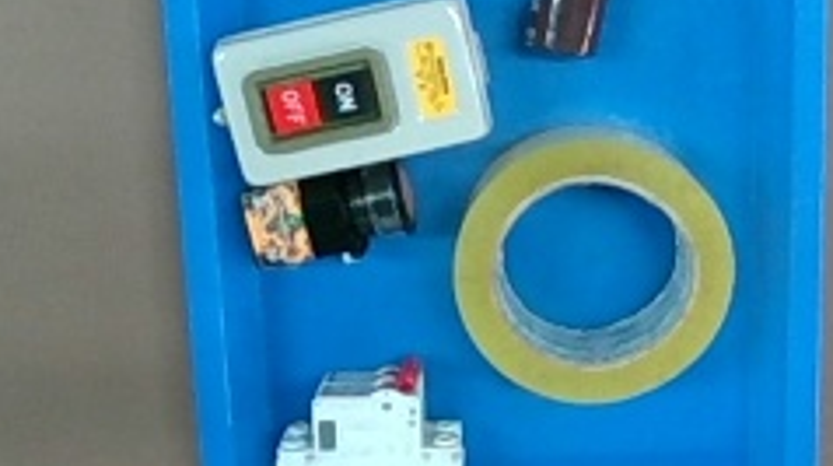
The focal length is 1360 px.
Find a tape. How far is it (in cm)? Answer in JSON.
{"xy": [621, 359], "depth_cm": 55.8}
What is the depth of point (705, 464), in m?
0.62
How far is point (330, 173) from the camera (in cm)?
54.3
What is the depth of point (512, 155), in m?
0.54
